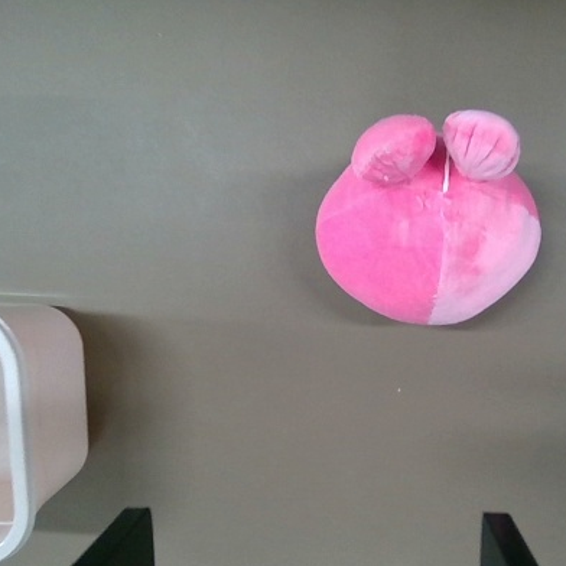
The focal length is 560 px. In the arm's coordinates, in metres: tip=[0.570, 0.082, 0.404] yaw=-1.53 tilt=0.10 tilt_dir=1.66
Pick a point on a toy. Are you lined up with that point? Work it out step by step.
Toy: at (429, 223)
Going straight down, the gripper lands at: (386, 333)
Error right in the image: about 0.038 m
Error up in the image: about 0.102 m
Image right, in the arm's axes = (cos(yaw), sin(yaw)) = (cos(-1.53), sin(-1.53)) = (0.041, -0.999)
Image up, in the arm's axes = (-sin(yaw), cos(yaw)) = (0.999, 0.041)
Move = error right * image right + error up * image up = 0.038 * (0.041, -0.999) + 0.102 * (0.999, 0.041) = (0.103, -0.034) m
Target = tip + move = (0.570, 0.082) + (0.103, -0.034) = (0.673, 0.048) m
Length of the move = sqrt(0.103^2 + (-0.034)^2) = 0.108 m
Lined up (within 0.02 m)? 0.108 >= 0.02, so no
